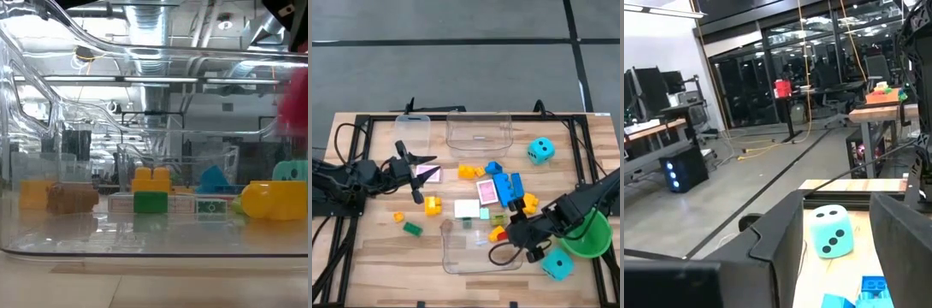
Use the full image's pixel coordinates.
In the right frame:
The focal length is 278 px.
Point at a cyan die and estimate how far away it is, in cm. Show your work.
Position in the image: (831, 230)
Edges: (827, 206), (835, 257)
Span in the image = sqrt((835 - 827)^2 + (257 - 206)^2) = 52 px
Physical span: about 10.4 cm
Distance from the camera = focal length * physical span / span in the image = 278 * 10.4 / 52 = 55.6 cm
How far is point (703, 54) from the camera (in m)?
5.321
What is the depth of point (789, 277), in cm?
7.6
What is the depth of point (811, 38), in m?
4.868
